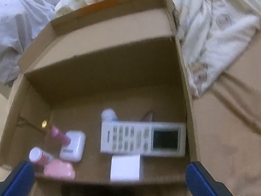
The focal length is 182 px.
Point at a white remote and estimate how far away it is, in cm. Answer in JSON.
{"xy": [142, 137], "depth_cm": 24.6}
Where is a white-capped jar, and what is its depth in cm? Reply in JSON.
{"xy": [40, 156], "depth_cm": 28.5}
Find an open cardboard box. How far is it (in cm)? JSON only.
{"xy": [184, 72], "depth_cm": 19.1}
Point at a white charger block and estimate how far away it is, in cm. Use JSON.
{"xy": [125, 168], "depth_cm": 24.0}
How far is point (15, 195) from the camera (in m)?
0.078
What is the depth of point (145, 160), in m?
0.256
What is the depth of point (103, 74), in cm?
30.7
